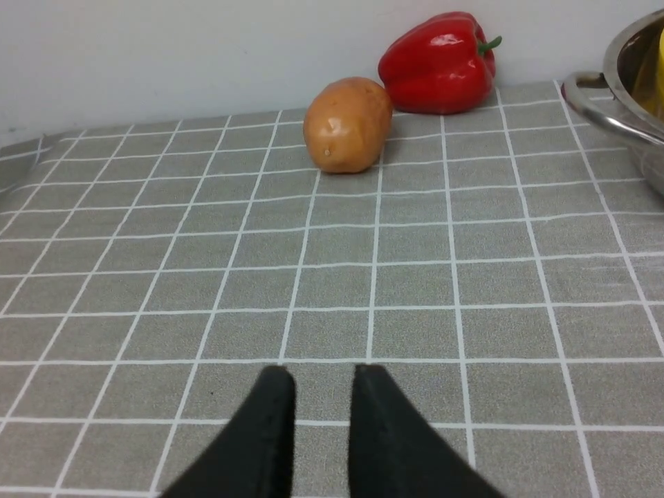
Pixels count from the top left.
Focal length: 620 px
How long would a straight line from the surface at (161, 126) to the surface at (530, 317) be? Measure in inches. Going straight from the surface at (161, 126) to the surface at (530, 317) covers 15.0 in.
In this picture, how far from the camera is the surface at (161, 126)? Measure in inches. The estimated depth of the surface at (161, 126) from the camera is 22.3 in.
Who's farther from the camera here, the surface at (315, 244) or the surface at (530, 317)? Measured from the camera, the farther of the surface at (315, 244) and the surface at (530, 317) is the surface at (315, 244).
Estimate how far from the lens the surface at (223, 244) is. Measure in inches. The estimated depth of the surface at (223, 244) from the camera is 16.2 in.
